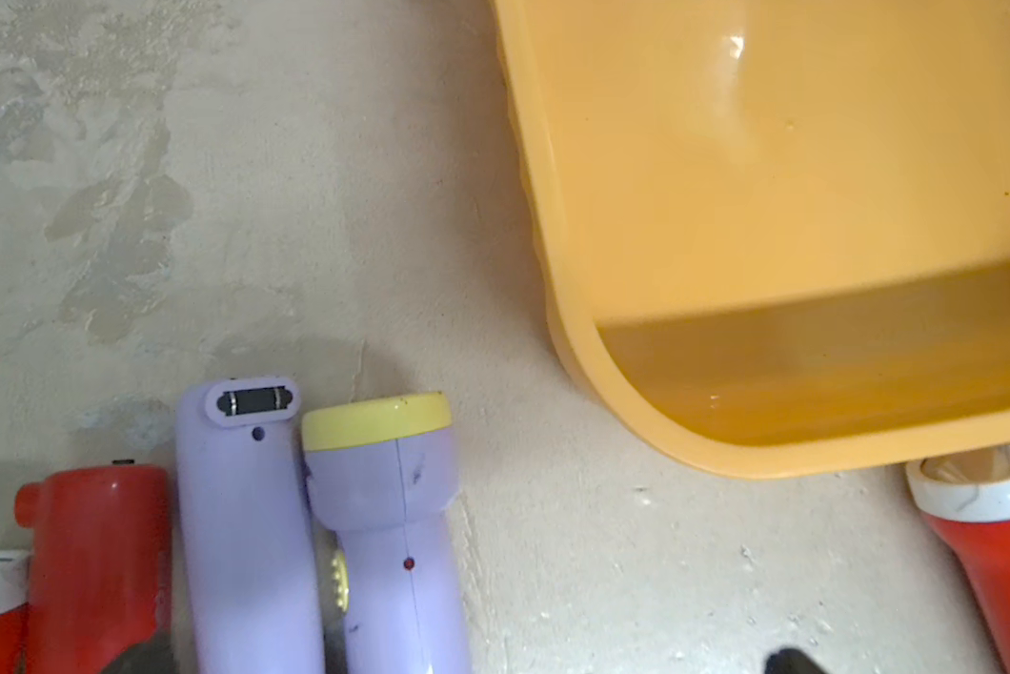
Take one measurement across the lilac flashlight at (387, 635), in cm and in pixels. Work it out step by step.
Physical span ≈ 3.4 cm
Endpoints: (345, 641), (465, 625)
Span in pixels = √((465 - 345)² + (641 - 625)²) = 121 px
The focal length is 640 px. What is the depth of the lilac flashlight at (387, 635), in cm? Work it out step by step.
Distance from the camera = focal length × physical span / span in pixels = 640 × 3.4 / 121 = 18.0 cm
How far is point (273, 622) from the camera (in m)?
0.174
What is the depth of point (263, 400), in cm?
18.5
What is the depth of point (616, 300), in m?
0.232
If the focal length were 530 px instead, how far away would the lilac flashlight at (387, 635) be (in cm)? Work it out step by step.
Distance from the camera = focal length × physical span / span in pixels = 530 × 3.4 / 121 = 14.9 cm
